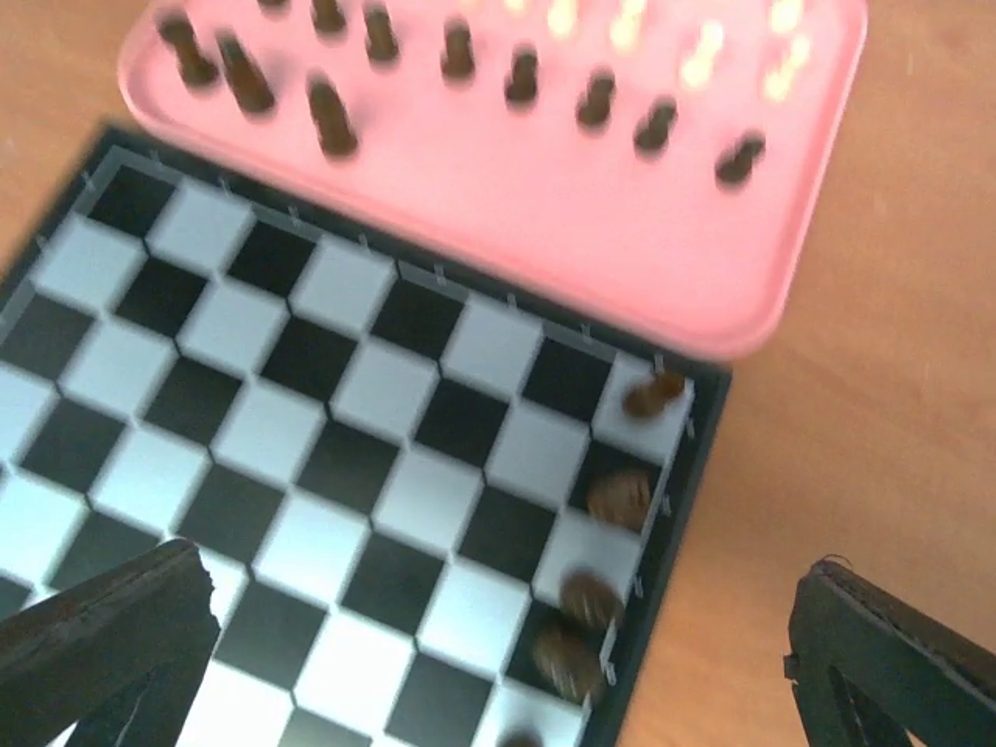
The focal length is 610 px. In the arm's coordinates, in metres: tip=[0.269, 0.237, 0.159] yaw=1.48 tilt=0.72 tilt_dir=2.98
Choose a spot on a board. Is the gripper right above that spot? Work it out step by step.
Board: at (375, 428)
Where the gripper would land: (484, 561)
Error right in the image ≈ -0.041 m
Error up in the image ≈ 0.047 m
Image right, in the arm's axes = (cos(yaw), sin(yaw)) = (cos(1.48), sin(1.48)) = (0.091, 0.996)
Image up, in the arm's axes = (-sin(yaw), cos(yaw)) = (-0.996, 0.091)
Move = error right × image right + error up × image up = -0.041 × (0.091, 0.996) + 0.047 × (-0.996, 0.091) = (-0.051, -0.037) m
New position = tip + move = (0.269, 0.237) + (-0.051, -0.037) = (0.218, 0.200) m
Length of the move = √((-0.051)² + (-0.037)²) = 0.063 m
Lined up (within 0.02 m)? 0.063 ≥ 0.02, so no
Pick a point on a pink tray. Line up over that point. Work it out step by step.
Pink tray: at (634, 240)
Where the gripper would land: (484, 561)
Error right in the image ≈ 0.066 m
Error up in the image ≈ 0.137 m
Image right, in the arm's axes = (cos(yaw), sin(yaw)) = (cos(1.48), sin(1.48)) = (0.091, 0.996)
Image up, in the arm's axes = (-sin(yaw), cos(yaw)) = (-0.996, 0.091)
Move = error right × image right + error up × image up = 0.066 × (0.091, 0.996) + 0.137 × (-0.996, 0.091) = (-0.130, 0.078) m
New position = tip + move = (0.269, 0.237) + (-0.130, 0.078) = (0.139, 0.315) m
Length of the move = √((-0.130)² + 0.078²) = 0.152 m
Lined up before moving (within 0.02 m)? 0.152 ≥ 0.02, so no
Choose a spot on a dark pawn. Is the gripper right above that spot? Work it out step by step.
Dark pawn: at (651, 136)
Where the gripper would land: (484, 561)
Error right in the image ≈ 0.072 m
Error up in the image ≈ 0.181 m
Image right, in the arm's axes = (cos(yaw), sin(yaw)) = (cos(1.48), sin(1.48)) = (0.091, 0.996)
Image up, in the arm's axes = (-sin(yaw), cos(yaw)) = (-0.996, 0.091)
Move = error right × image right + error up × image up = 0.072 × (0.091, 0.996) + 0.181 × (-0.996, 0.091) = (-0.174, 0.088) m
New position = tip + move = (0.269, 0.237) + (-0.174, 0.088) = (0.095, 0.325) m
Length of the move = √((-0.174)² + 0.088²) = 0.195 m
Lined up (within 0.02 m)? 0.195 ≥ 0.02, so no
